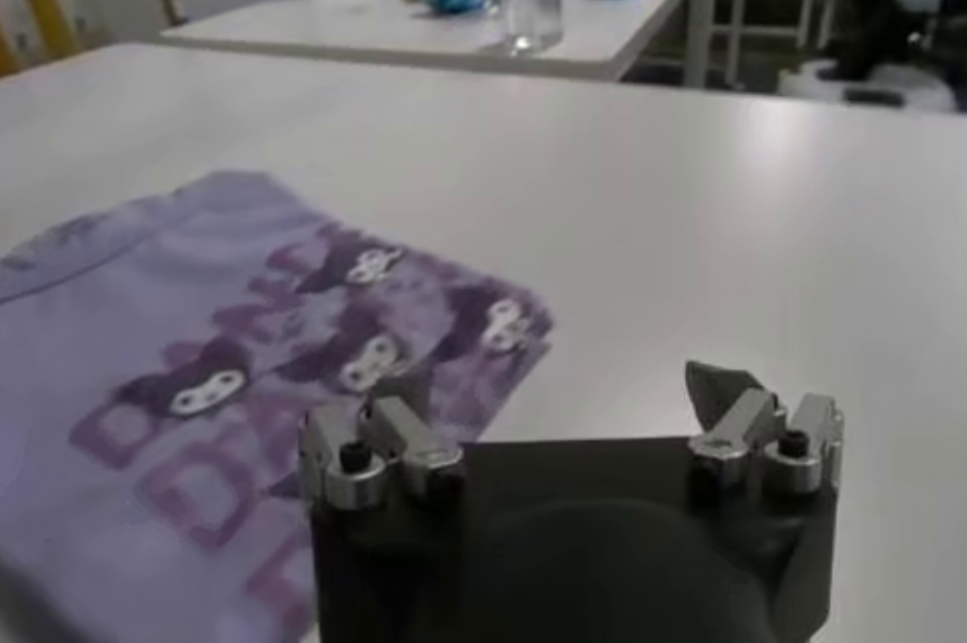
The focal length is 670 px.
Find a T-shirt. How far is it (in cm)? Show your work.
Position in the image: (208, 356)
Opposite edges: (7, 583), (330, 219)
Apparent size = sqrt((330 - 7)^2 + (583 - 219)^2) = 487 px
Real size: about 23.8 cm
Depth = focal length * real size / apparent size = 670 * 23.8 / 487 = 32.7 cm
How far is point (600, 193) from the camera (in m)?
0.447
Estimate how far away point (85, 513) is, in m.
0.236
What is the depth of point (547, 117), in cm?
56.2
